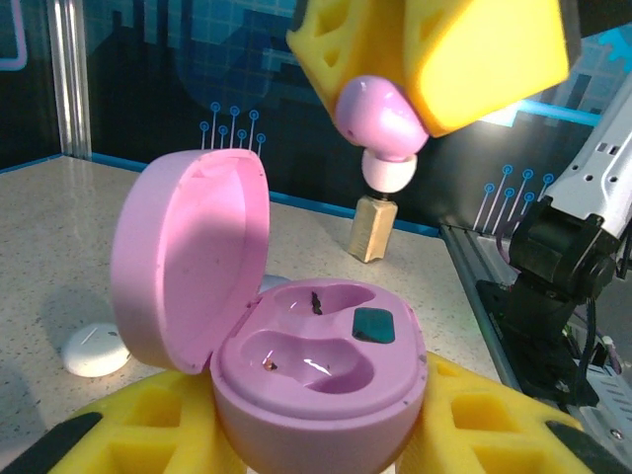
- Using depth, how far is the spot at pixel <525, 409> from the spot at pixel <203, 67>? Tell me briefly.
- It comes to 0.734 m.
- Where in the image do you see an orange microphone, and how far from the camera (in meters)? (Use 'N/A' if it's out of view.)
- N/A
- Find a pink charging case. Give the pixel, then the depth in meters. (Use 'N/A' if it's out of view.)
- <326, 360>, 0.074 m
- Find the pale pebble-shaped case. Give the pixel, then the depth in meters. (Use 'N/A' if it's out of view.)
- <94, 348>, 0.285 m
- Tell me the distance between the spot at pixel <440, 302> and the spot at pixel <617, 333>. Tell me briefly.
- Best guess: 0.236 m.
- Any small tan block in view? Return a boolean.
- true
